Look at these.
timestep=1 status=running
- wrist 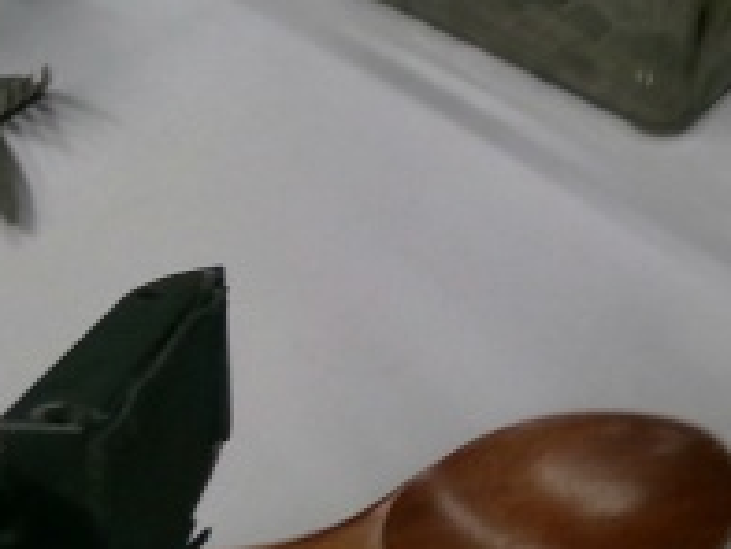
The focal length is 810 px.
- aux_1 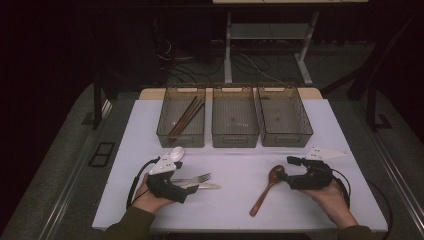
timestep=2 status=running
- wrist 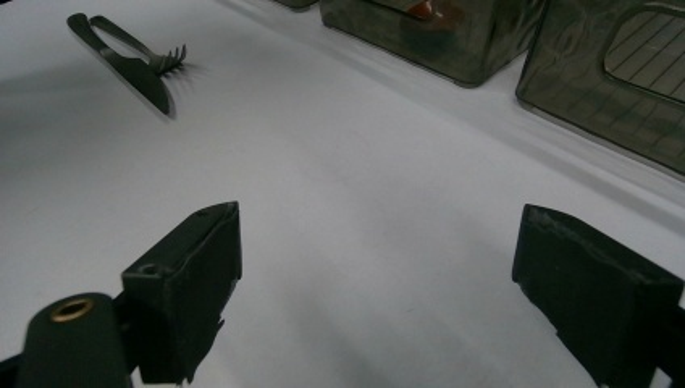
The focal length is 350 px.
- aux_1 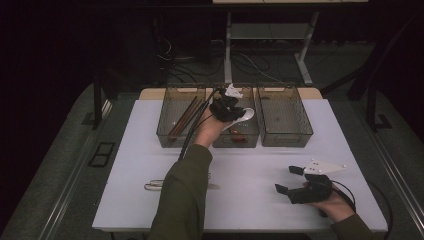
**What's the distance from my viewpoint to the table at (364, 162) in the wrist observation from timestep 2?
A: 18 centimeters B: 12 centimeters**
A

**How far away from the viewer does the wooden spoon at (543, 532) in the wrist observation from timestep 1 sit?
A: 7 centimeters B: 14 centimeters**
B

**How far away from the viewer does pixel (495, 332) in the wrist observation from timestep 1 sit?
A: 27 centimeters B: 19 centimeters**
B

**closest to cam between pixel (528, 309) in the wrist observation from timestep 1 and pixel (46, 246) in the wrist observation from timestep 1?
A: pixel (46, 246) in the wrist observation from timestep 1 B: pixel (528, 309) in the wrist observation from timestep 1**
B

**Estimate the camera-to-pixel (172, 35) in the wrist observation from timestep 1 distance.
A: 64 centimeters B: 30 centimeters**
B

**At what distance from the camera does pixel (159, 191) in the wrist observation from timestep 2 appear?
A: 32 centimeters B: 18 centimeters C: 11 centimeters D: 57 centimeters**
B

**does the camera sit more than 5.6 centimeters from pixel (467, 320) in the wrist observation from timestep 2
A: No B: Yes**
B

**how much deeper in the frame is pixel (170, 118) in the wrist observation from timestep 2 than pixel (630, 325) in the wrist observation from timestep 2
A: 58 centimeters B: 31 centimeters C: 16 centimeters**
C

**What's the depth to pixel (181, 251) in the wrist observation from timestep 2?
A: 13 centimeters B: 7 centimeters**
B

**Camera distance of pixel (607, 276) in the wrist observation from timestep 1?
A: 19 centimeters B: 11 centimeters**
A

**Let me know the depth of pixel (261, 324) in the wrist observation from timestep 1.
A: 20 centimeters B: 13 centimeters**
A

